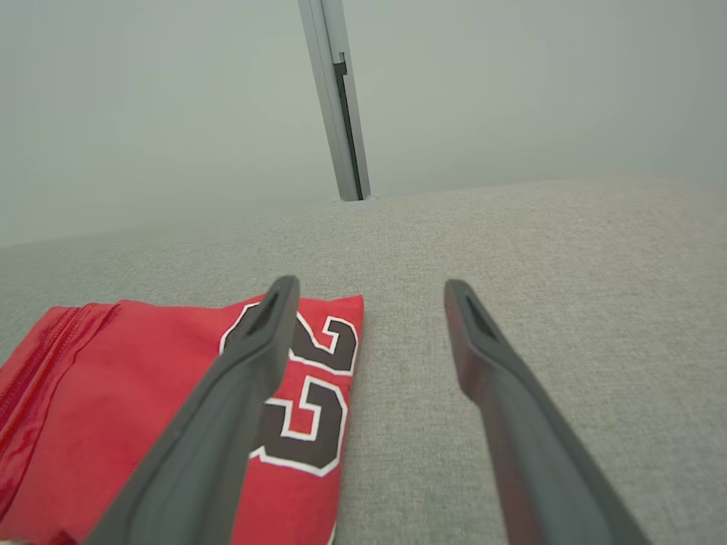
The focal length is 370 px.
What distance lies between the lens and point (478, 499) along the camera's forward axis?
6.08 inches

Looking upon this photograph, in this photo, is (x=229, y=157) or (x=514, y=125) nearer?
(x=514, y=125)

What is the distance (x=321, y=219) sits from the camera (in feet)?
1.329

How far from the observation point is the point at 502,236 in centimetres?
31.3

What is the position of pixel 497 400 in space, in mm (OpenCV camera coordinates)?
(26, 25, 72)

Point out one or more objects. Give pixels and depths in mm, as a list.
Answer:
- garment (121, 402): 191 mm

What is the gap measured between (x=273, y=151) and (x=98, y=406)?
592 mm

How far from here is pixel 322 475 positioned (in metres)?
0.156

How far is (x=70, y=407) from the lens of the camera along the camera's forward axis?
19.4 centimetres

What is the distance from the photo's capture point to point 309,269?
31.2cm

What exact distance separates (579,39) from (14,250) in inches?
34.56

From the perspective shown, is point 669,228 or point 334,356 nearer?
point 334,356

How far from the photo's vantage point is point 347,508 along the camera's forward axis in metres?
0.161

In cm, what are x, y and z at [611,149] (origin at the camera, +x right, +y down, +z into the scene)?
(43.7, -21.8, 62.4)

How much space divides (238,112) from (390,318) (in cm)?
58.1

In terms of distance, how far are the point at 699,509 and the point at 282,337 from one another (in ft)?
0.588

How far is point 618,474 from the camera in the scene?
0.152 m
